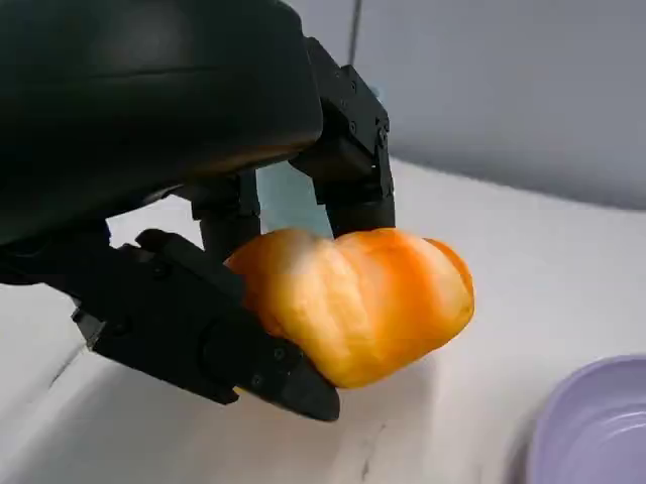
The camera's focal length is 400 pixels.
<question>closer to camera: point [492, 413] or point [427, 178]?</question>
<answer>Point [492, 413].</answer>
<question>What's the depth of point [562, 221] in this frame?</question>
<answer>33.9 centimetres.</answer>
<question>Find which of point [511, 62] and point [28, 322] lies farther from the camera.</question>
<answer>Point [511, 62].</answer>
<question>what is distance of point [30, 444] to the camera</question>
<answer>15.7 centimetres.</answer>
<question>Using depth, how far is point [508, 287] from point [492, 413]?</question>
<answer>10.0 centimetres.</answer>
